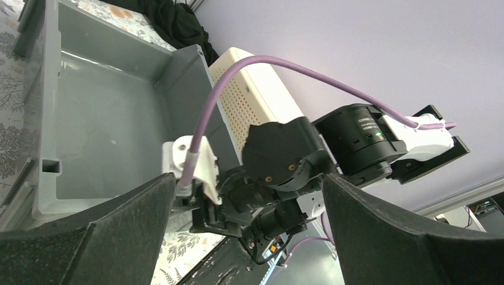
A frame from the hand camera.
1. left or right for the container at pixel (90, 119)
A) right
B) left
B)
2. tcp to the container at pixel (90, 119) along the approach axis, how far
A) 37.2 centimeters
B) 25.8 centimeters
B)
